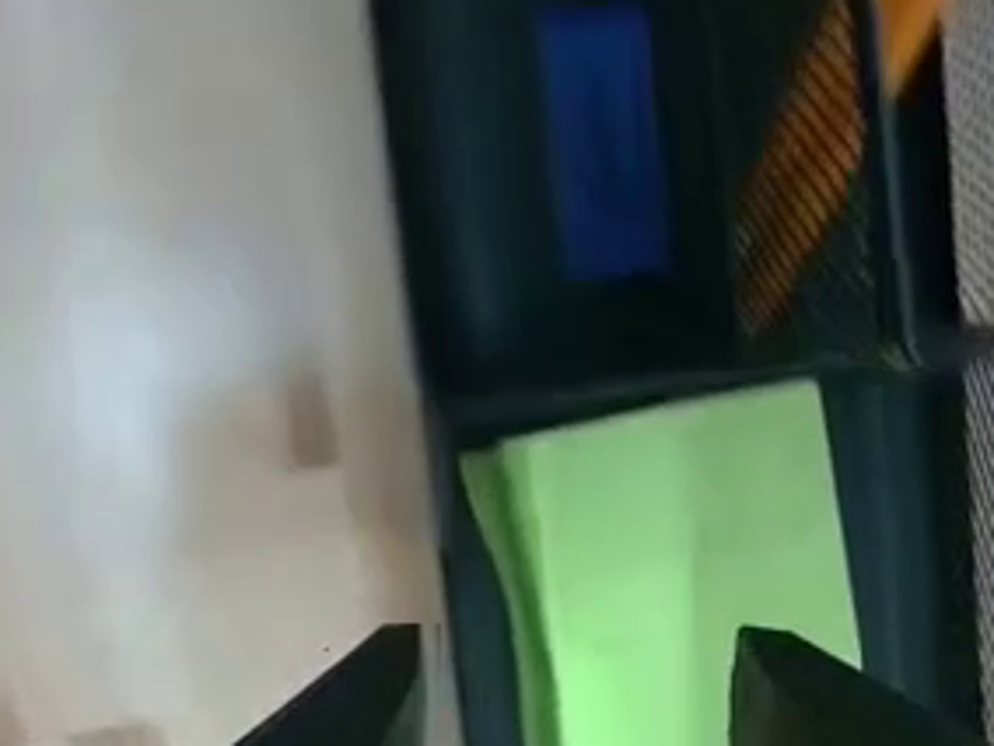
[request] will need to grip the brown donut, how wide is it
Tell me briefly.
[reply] I don't see any brown donut in this image.
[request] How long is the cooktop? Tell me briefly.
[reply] The camera can't see the cooktop from here.
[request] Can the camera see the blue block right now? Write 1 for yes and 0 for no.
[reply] 1
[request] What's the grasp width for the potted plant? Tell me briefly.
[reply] This image doesn't seem to have a potted plant in it.
